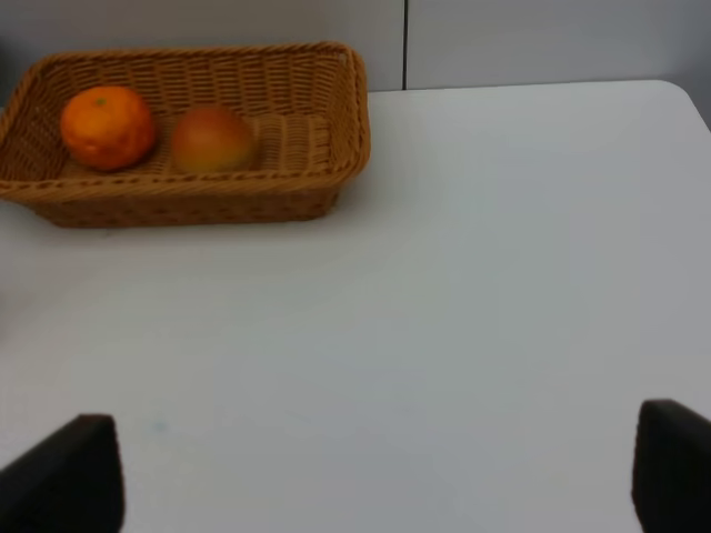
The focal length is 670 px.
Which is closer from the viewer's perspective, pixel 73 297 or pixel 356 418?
pixel 356 418

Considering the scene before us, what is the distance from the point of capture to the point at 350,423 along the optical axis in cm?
40.3

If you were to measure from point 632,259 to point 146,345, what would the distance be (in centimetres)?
34.6

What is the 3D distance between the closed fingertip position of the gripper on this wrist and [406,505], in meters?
0.268

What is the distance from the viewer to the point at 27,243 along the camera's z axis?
1.698 feet

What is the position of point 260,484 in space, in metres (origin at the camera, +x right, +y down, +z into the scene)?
(-0.052, 0.121, 0.379)

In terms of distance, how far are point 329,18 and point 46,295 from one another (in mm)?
325

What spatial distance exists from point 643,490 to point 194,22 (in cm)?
56.3

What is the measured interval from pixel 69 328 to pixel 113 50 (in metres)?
0.248

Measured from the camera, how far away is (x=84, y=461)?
0.105 meters

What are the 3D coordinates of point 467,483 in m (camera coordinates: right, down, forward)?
(0.064, 0.119, 0.376)

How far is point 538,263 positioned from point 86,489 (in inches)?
16.57

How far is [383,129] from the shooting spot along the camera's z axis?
1.976 feet

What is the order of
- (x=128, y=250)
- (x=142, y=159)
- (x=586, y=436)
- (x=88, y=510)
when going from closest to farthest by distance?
(x=88, y=510) → (x=586, y=436) → (x=128, y=250) → (x=142, y=159)

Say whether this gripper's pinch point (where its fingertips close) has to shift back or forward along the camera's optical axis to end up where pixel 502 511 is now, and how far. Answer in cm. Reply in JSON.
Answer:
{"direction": "forward", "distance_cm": 24.5}

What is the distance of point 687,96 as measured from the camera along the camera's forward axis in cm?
62.2

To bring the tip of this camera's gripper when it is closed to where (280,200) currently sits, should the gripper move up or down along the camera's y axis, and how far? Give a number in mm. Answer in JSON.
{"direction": "up", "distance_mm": 82}

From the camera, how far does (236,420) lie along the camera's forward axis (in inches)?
16.04

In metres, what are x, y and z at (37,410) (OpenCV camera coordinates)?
(-0.195, 0.086, 0.418)

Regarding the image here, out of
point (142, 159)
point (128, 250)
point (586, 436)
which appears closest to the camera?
point (586, 436)

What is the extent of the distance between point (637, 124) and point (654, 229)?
133mm

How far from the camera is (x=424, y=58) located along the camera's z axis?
24.20 inches

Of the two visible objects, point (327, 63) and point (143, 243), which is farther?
point (327, 63)

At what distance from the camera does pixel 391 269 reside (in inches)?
19.20

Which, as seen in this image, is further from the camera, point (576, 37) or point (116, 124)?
point (576, 37)

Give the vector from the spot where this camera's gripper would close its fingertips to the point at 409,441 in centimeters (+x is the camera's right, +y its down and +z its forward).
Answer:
(2.8, 7.0, 27.4)

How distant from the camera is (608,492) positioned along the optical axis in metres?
0.370
